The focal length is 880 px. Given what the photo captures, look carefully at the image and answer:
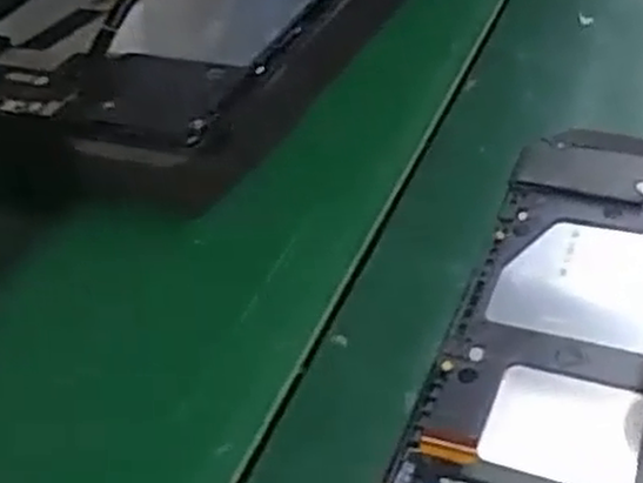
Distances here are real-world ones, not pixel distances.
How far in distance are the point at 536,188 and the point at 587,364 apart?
0.064 m

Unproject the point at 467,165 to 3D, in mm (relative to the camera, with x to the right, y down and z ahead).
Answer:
(49, -26, 293)

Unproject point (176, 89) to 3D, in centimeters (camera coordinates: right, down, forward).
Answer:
(-5.0, -5.3, 31.0)

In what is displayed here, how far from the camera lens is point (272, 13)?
13.96 inches

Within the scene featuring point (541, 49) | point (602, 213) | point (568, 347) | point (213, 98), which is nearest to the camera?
point (568, 347)

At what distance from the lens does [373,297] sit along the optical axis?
25.6cm

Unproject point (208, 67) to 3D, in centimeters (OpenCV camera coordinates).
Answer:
(-4.0, -6.2, 31.7)

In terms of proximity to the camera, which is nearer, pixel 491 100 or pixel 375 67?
pixel 491 100

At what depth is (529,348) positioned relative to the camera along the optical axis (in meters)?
0.211

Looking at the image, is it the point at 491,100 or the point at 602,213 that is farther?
the point at 491,100

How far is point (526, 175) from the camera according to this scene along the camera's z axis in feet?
0.838

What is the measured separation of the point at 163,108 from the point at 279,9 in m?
0.077

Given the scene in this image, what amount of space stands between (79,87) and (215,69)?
0.050 m

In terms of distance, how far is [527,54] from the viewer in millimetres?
337

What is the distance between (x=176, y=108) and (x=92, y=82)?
0.039 metres

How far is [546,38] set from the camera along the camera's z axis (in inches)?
13.50

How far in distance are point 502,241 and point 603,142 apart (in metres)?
0.055

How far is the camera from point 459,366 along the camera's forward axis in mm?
209

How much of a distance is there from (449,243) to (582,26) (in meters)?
0.132

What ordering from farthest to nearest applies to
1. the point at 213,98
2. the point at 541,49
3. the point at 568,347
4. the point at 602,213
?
the point at 541,49, the point at 213,98, the point at 602,213, the point at 568,347

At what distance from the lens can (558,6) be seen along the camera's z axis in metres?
0.360

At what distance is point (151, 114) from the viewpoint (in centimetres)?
30.3

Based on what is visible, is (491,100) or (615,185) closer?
(615,185)
